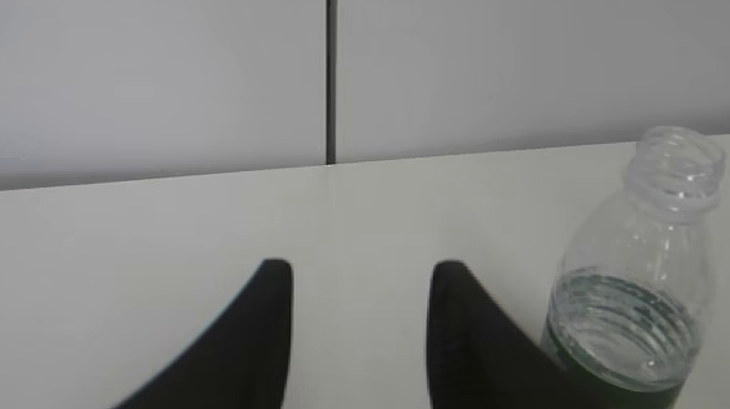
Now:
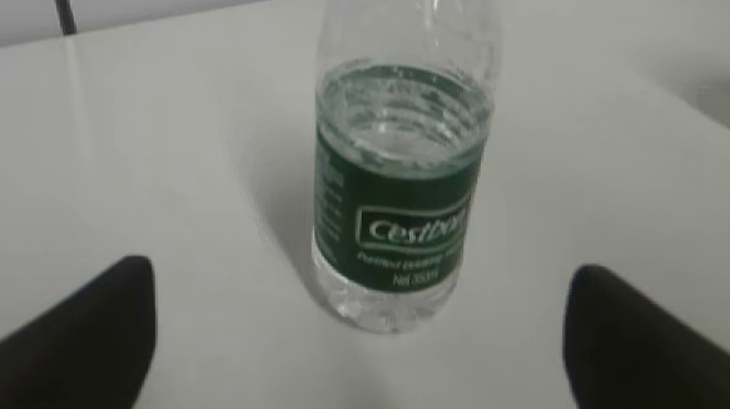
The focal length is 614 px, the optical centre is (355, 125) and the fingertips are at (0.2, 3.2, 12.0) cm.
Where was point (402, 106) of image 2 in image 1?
[615, 311]
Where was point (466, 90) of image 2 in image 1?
[677, 314]
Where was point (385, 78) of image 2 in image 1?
[604, 285]
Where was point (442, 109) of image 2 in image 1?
[652, 323]
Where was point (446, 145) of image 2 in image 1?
[651, 355]
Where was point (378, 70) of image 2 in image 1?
[599, 278]
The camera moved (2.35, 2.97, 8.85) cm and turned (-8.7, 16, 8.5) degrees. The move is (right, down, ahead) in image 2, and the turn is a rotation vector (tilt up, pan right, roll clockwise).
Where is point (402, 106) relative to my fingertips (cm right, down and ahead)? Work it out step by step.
Match in image 1: (615, 311)
Lens distortion: small
Without the rotation = (615, 311) rotated by (8.7, -16, -8.5) degrees = (441, 179)
Disparity in y = 179 - 106 = 73 px
Pixels from centre = 179 - 125 = 54 px
Depth = (focal length * move down - pixels from centre * move ahead) / disparity = (614 * 2.97 - 54 * 8.85) / 73 = (1823.58 - 477.9) / 73 = 1345.68 / 73 = 18.4 cm
Right of the camera = (x - centre x) * depth / focal length = (402 - 355) * 18.4 / 614 = 1.4 cm
Down from the camera = (y - centre y) * depth / focal length = (106 - 125) * 18.4 / 614 = -0.6 cm
Offset = (right, down, depth) - fingertips = (1.4, -0.6, 18.4) - (0.2, 3.2, 12.0) = (1.2, -3.8, 6.4) cm
Between the fingers? no
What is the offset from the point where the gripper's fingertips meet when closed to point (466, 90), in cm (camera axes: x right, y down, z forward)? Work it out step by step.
Match in image 1: (677, 314)
Lens distortion: small
Without the rotation = (677, 314) rotated by (8.7, -16, -8.5) degrees = (491, 171)
Disparity in y = 171 - 90 = 81 px
Pixels from centre = 171 - 125 = 46 px
Depth = (focal length * move down - pixels from centre * move ahead) / disparity = (614 * 2.97 - 46 * 8.85) / 81 = (1823.58 - 407.1) / 81 = 1416.48 / 81 = 17.5 cm
Right of the camera = (x - centre x) * depth / focal length = (466 - 355) * 17.5 / 614 = 3.2 cm
Down from the camera = (y - centre y) * depth / focal length = (90 - 125) * 17.5 / 614 = -1.0 cm
Offset = (right, down, depth) - fingertips = (3.2, -1.0, 17.5) - (0.2, 3.2, 12.0) = (3.0, -4.2, 5.5) cm
Between the fingers? no
